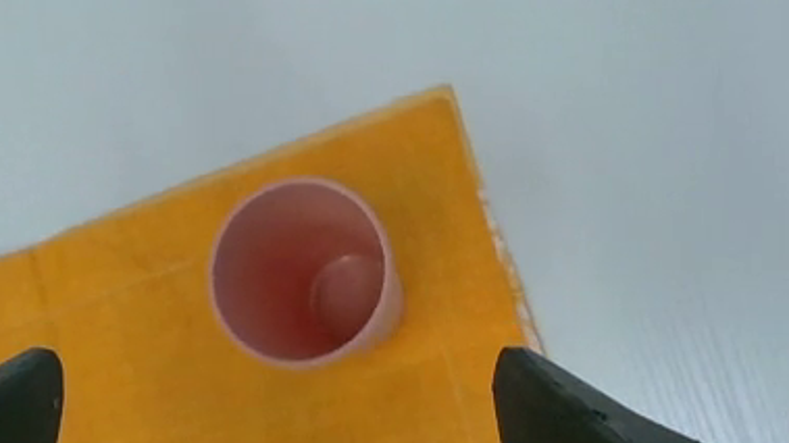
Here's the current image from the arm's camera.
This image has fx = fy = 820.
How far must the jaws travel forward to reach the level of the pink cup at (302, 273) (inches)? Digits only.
8.7
